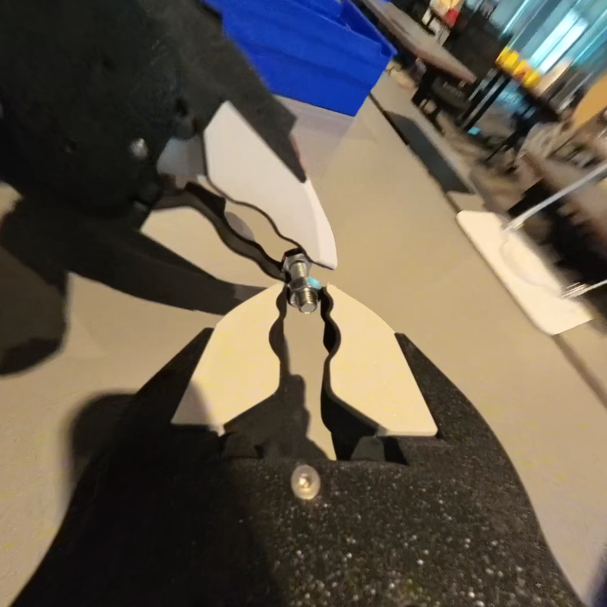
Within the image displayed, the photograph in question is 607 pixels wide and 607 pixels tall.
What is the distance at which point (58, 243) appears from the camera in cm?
17.4

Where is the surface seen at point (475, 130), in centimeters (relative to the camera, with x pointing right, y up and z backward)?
(270.7, 273.2, -401.3)

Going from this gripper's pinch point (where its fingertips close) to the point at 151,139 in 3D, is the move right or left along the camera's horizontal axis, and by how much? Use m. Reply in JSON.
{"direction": "left", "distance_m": 0.055}

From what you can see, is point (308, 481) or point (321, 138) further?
point (321, 138)

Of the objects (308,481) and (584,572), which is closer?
(308,481)

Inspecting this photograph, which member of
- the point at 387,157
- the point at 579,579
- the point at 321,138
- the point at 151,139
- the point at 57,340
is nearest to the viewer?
the point at 151,139

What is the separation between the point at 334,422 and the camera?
7.3 centimetres

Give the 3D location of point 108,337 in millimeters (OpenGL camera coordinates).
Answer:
(-121, -21, -157)

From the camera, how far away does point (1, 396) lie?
12.8cm

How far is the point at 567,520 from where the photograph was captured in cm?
20.6

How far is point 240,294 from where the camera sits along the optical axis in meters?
0.206

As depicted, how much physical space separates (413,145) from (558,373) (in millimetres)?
459

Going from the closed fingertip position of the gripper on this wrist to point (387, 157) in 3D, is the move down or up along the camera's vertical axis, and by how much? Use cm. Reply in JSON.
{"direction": "up", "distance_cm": 24.1}

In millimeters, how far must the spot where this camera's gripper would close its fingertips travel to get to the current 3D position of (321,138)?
343

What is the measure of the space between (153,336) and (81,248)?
0.272ft

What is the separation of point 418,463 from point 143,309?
0.592 ft

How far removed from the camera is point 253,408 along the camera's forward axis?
0.066 meters

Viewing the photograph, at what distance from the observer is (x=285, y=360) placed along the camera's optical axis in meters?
0.191

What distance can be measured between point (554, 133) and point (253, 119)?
4.540 meters

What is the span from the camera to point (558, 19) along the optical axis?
434.1cm

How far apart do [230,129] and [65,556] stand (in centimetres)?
12.0

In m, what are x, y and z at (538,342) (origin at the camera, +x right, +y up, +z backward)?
(0.295, -0.049, -0.320)

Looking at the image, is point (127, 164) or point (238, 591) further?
point (127, 164)

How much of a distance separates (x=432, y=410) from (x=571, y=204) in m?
1.731

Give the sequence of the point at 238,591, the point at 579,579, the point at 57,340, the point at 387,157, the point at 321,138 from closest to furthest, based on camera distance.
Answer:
1. the point at 238,591
2. the point at 57,340
3. the point at 579,579
4. the point at 321,138
5. the point at 387,157

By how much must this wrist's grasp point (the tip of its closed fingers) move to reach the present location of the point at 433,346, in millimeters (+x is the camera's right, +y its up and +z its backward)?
(129, -53, -109)

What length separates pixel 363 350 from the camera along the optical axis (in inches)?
3.29
